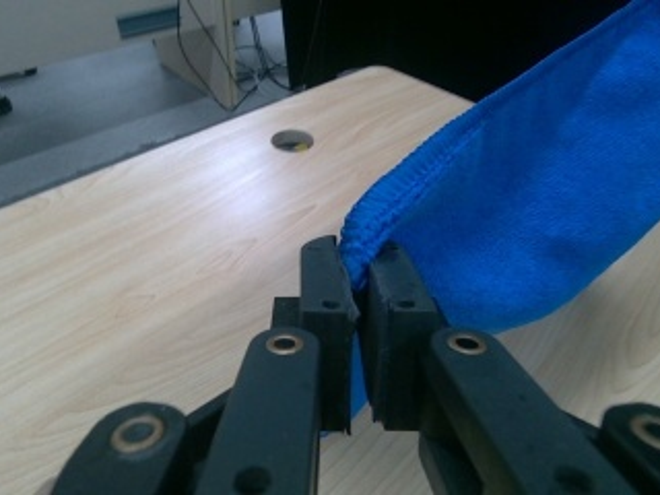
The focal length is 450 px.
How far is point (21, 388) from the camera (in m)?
0.289
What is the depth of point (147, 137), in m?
1.595
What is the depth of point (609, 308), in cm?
35.3
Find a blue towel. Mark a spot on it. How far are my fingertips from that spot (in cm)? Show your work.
Where the fingertips would meet: pixel (341, 277), depth ≈ 11.4 cm
Blue towel: pixel (541, 182), depth ≈ 17.1 cm
Ahead = object depth - fingertip depth = 17.1 - 11.4 = 5.7 cm
Right of the fingertips ≈ 8.2 cm
Down from the fingertips ≈ -3.3 cm
Distance = √(ahead² + right² + down²) = √(5.7² + 8.2² + (-3.3)²) = 10.5 cm
